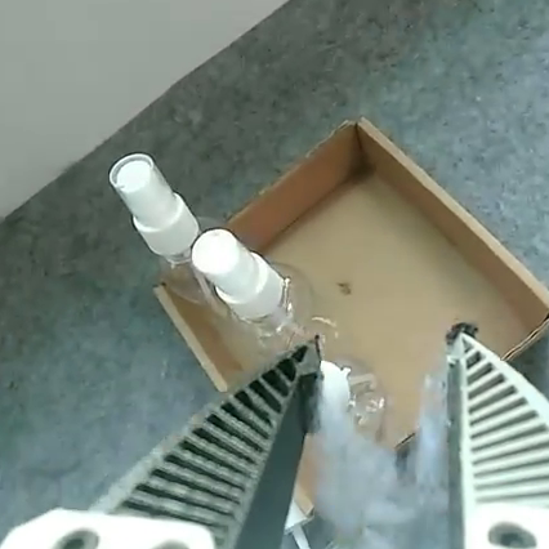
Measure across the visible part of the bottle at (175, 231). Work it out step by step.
True size ≈ 2.3 cm
Opposite edges: (148, 246), (197, 221)
Size in the image = sqrt((197 - 148)^2 + (246 - 221)^2) = 55 px
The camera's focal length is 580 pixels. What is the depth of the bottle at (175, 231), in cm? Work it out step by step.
Distance from the camera = focal length * true size / size in the image = 580 * 2.3 / 55 = 24.3 cm
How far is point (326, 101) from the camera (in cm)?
39.0
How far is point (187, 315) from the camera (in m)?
0.324
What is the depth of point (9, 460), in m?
0.354
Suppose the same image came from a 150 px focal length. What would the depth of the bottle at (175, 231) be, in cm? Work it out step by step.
Distance from the camera = focal length * true size / size in the image = 150 * 2.3 / 55 = 6.3 cm
